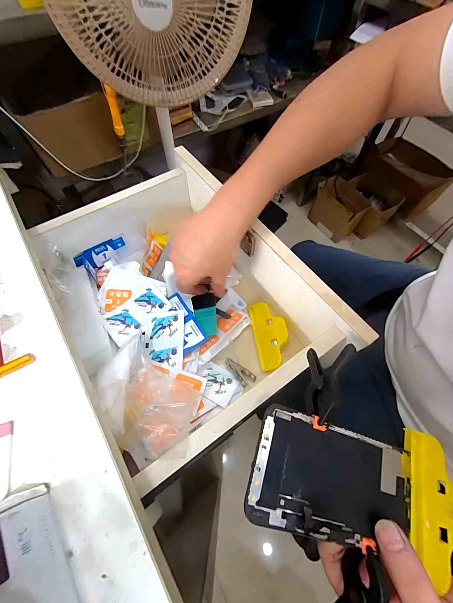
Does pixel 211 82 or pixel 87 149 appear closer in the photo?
pixel 211 82

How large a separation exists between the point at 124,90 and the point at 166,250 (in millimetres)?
365

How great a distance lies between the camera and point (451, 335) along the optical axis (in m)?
0.267

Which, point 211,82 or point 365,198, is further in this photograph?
point 365,198

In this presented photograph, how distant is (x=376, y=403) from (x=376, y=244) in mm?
1066

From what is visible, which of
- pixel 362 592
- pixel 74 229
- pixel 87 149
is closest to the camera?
pixel 362 592

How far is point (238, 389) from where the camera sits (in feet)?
1.056

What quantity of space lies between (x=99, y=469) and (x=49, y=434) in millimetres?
47

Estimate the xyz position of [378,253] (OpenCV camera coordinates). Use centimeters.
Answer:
(73.8, -23.2, 117.0)

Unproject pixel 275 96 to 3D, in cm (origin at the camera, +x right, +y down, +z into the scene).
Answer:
(16.4, -68.1, 79.9)

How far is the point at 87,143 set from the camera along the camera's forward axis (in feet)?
1.946

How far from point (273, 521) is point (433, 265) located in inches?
53.65

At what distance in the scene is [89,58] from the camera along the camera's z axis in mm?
436

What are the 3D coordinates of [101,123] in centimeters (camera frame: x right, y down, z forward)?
(-29.7, -42.5, 57.3)

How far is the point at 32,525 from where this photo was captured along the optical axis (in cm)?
13.9

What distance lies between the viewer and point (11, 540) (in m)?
0.128

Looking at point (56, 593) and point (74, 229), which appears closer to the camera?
point (56, 593)

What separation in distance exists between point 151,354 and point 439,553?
32.0 cm

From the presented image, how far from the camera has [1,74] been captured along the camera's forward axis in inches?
25.56

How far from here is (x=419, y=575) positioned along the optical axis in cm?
15.1

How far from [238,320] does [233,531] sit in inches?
29.38

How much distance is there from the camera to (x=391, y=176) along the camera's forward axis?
1126 millimetres

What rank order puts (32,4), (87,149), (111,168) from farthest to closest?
(111,168), (87,149), (32,4)
